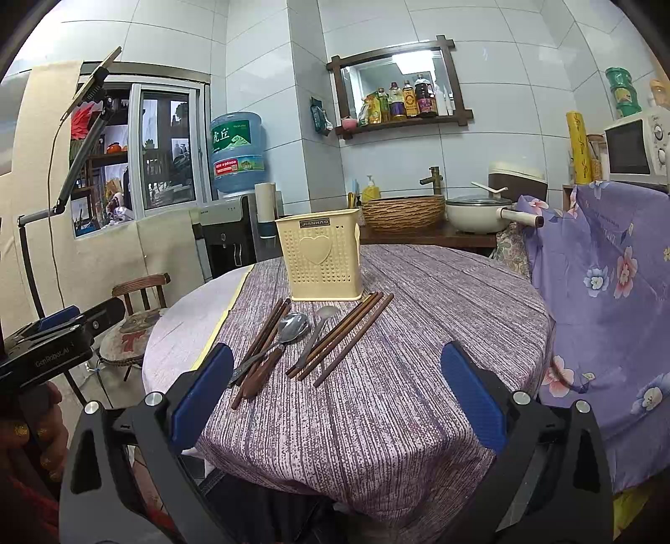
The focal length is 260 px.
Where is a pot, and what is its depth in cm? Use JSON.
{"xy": [475, 214], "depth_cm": 80.6}
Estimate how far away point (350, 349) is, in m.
0.305
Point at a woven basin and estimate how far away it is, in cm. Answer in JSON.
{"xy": [408, 212], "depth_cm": 96.1}
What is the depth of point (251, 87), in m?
1.093
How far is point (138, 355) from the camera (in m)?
0.518
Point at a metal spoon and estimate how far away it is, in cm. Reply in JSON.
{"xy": [324, 312], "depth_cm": 40.0}
